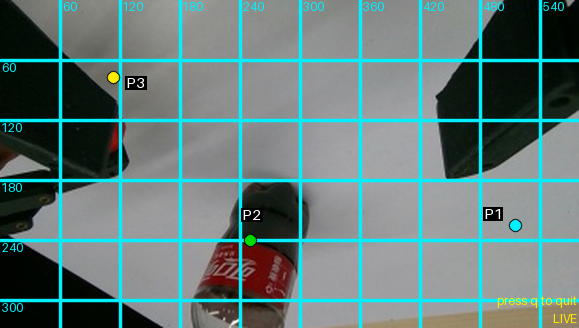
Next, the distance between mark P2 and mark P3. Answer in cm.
15 centimeters
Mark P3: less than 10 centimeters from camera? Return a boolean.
False
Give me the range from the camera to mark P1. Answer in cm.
25 centimeters
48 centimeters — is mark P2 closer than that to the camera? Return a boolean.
True
